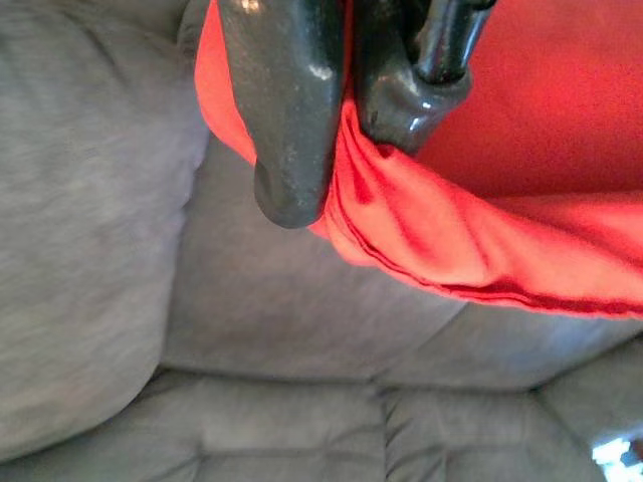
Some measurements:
need distance the spot at pixel (235, 304) to the spot at pixel (381, 428)
Use centimeters.
=> 50.6 cm
From where this photo was taken, how far away is the spot at pixel (235, 304) (centimeters)?
=> 58.9 cm
What distance is the spot at pixel (306, 302) from the camera at (centimeters)?
=> 61.9 cm
Which is at less depth: the spot at pixel (418, 189) or the spot at pixel (381, 428)?
=> The spot at pixel (418, 189)
What depth does the camera see the spot at pixel (465, 233) at (centimeters)?
=> 6.4 cm
Find the depth of the spot at pixel (361, 428). Use centimeters.
=> 86.9 cm
I'd like to know the distance between the spot at pixel (465, 233) and the spot at pixel (306, 302). Use centimeters.
=> 56.7 cm
